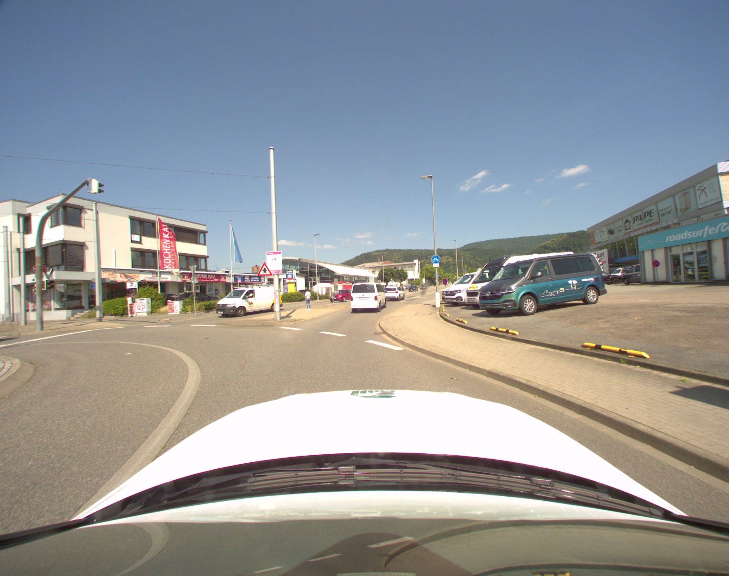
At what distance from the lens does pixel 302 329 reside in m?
11.7

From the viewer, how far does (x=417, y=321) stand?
11481 mm

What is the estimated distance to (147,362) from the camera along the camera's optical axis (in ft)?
20.6

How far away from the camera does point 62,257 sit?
25.1m

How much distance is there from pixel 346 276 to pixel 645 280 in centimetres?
5255

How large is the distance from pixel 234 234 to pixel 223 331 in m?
16.2

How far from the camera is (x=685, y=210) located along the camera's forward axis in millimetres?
30146

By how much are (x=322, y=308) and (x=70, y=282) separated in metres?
26.0

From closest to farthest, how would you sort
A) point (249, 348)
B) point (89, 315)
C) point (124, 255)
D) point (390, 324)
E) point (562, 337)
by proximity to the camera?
point (562, 337) < point (249, 348) < point (390, 324) < point (89, 315) < point (124, 255)

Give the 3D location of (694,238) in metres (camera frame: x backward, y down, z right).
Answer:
(-19.66, -3.38, 23.41)

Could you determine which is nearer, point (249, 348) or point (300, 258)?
point (249, 348)

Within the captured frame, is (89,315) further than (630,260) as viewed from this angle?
No

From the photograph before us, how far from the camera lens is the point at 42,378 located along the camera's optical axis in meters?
5.20

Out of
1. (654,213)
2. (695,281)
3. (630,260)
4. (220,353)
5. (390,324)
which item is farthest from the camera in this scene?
(630,260)

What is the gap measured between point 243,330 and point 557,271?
12.9 metres

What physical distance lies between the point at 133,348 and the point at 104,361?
6.18ft

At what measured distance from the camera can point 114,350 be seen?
26.3ft

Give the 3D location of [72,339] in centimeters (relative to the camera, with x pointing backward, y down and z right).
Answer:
(-1203, 231, -1312)

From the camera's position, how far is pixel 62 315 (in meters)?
25.4

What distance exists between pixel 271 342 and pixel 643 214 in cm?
5094

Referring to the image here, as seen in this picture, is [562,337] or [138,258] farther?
[138,258]

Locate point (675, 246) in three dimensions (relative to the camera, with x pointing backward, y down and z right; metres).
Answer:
(-23.60, -3.44, 26.49)

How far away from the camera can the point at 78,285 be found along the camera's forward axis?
27374 millimetres
